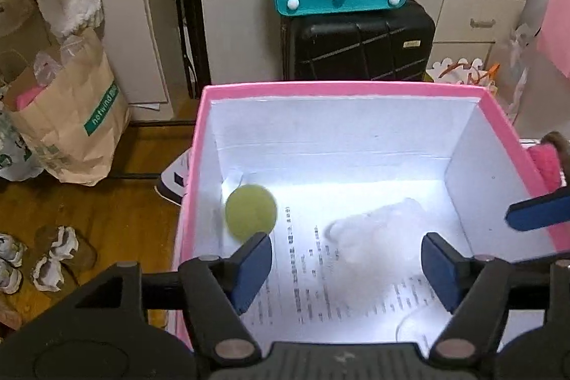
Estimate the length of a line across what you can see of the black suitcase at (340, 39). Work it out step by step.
Physical size ≈ 36.5 cm
Edge pixels: (281, 39), (433, 39)
Size in the image = 433 - 281 = 152 px
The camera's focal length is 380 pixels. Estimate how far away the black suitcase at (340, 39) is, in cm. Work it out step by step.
Distance from the camera = focal length × physical size / size in the image = 380 × 36.5 / 152 = 91.2 cm
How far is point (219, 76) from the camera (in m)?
1.04
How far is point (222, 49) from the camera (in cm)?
98.0
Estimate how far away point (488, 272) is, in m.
0.10
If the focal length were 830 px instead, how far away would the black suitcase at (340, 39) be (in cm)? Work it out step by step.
Distance from the camera = focal length × physical size / size in the image = 830 × 36.5 / 152 = 199.3 cm
